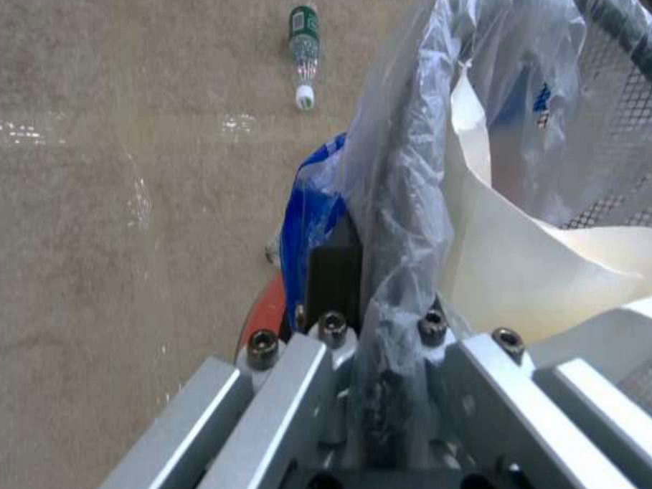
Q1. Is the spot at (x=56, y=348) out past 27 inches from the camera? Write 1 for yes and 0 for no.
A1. 0

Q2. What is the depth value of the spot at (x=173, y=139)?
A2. 52.8 centimetres

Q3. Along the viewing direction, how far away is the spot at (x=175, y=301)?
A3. 45.4 centimetres

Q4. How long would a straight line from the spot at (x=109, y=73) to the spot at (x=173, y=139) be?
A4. 11.9 centimetres

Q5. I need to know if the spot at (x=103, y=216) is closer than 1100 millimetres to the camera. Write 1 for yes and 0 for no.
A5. 1

